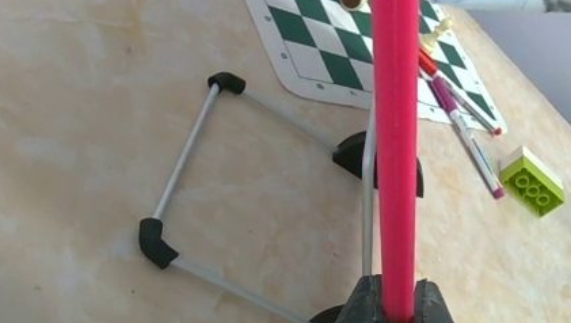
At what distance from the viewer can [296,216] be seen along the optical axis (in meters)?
0.368

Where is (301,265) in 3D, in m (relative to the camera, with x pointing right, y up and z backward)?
(0.010, -0.061, -0.346)

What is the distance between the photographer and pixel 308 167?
403mm

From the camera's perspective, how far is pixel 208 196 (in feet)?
1.106

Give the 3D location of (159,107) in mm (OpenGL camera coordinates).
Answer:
(-69, 29, -357)

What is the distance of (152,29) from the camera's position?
1.296 feet

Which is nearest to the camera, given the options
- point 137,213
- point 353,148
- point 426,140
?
point 137,213

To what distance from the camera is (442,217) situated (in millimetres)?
469

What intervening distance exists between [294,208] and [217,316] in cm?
10.0

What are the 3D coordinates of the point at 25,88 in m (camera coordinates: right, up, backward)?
(-0.122, 0.034, -0.313)

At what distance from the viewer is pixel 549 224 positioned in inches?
22.96

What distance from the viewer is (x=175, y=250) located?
30.2 cm

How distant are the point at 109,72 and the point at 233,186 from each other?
3.58 inches

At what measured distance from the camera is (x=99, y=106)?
33.3 cm

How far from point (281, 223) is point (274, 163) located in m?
0.046

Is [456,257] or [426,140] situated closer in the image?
[456,257]

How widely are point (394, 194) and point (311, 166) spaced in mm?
311

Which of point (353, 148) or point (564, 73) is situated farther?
point (564, 73)

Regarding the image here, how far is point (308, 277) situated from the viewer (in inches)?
13.50

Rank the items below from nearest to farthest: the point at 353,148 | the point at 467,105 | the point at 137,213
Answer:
1. the point at 137,213
2. the point at 353,148
3. the point at 467,105

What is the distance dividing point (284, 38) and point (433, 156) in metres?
0.163

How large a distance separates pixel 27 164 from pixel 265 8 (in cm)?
25.5

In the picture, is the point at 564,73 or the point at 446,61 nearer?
the point at 446,61
